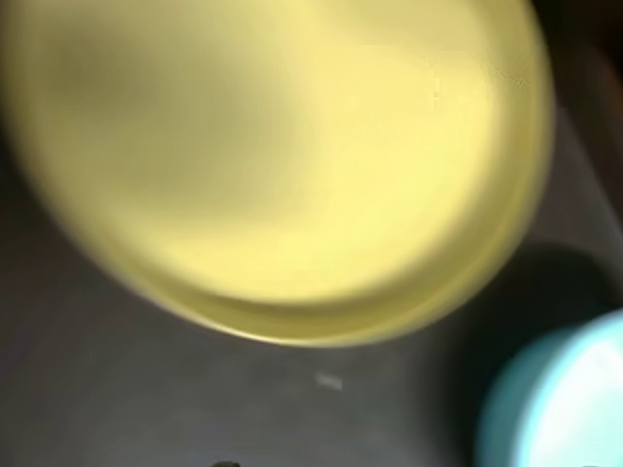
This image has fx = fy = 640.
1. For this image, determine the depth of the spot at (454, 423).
24.9 centimetres
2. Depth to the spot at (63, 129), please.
21.5 centimetres
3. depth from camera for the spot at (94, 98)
21.9 centimetres
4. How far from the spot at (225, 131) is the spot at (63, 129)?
5.0 centimetres
